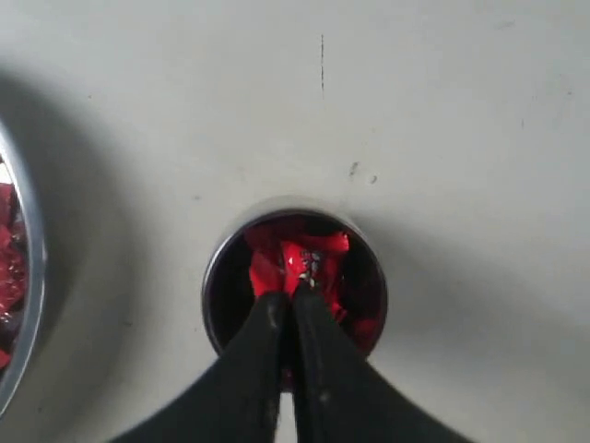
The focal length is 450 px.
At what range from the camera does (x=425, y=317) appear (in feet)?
0.774

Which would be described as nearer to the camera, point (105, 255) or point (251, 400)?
point (251, 400)

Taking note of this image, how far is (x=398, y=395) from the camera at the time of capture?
2.86 inches

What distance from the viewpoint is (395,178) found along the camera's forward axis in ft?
0.766

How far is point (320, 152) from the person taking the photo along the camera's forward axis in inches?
9.15

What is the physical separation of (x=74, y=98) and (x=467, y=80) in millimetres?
199

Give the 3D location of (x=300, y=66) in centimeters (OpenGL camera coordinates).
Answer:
(0.3, 6.9, -23.1)

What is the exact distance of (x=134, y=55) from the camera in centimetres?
23.0

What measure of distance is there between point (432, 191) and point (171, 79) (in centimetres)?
14.5

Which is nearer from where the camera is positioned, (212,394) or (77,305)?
(212,394)

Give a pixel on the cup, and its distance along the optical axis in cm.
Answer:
(210,277), 16.1 cm

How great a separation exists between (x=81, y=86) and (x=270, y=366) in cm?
20.1

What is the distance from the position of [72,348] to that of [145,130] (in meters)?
0.117

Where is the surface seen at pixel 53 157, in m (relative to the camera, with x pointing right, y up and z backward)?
(-0.121, 0.023, -0.230)

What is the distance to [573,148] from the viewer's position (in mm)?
234

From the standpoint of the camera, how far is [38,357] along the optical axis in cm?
23.3

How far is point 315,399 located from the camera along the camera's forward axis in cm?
7.1
